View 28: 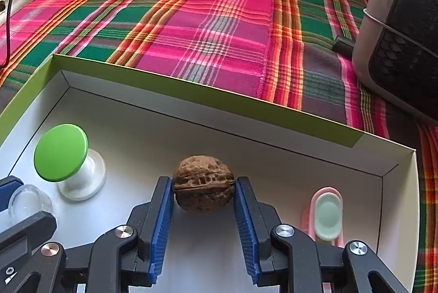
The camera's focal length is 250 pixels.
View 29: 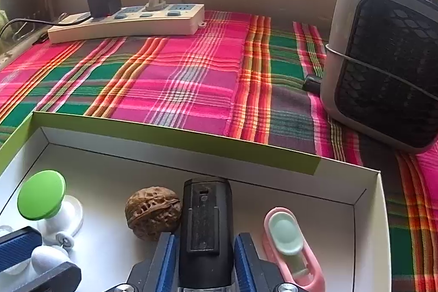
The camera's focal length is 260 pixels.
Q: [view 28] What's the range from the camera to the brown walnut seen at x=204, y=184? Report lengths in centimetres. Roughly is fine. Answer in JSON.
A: {"value_cm": 11}
